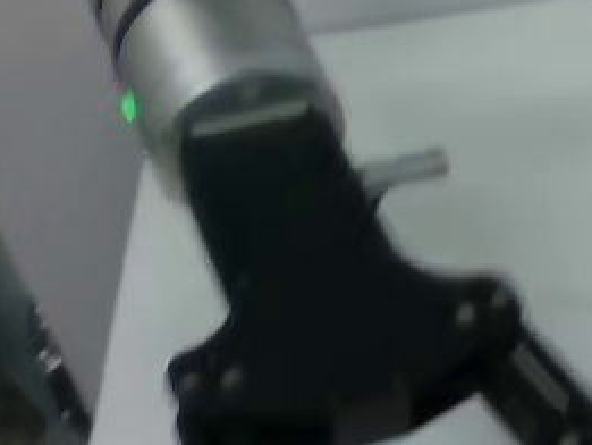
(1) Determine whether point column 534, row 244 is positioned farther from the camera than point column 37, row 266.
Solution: nope
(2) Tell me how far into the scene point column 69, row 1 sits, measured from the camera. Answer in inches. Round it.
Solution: Maybe 30 in.
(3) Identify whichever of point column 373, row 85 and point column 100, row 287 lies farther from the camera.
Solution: Point column 100, row 287 is further away.
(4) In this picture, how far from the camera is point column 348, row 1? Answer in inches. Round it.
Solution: 30 in.
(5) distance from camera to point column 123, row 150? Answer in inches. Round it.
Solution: It's about 33 in away.
